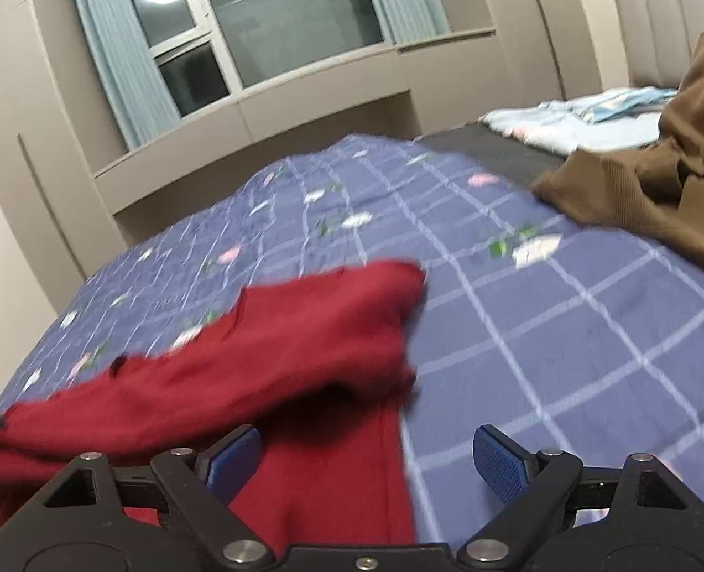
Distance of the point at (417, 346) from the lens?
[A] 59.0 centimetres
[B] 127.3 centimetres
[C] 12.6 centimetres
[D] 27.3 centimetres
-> [D] 27.3 centimetres
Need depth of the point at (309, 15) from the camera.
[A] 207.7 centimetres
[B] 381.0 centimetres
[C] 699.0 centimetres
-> [A] 207.7 centimetres
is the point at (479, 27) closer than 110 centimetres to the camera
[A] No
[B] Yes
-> [A] No
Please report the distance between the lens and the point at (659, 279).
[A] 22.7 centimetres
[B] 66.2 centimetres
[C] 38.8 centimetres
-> [A] 22.7 centimetres
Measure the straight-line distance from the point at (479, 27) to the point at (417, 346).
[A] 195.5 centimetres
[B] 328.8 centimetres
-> [A] 195.5 centimetres
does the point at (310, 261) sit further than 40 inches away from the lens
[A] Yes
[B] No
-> [B] No
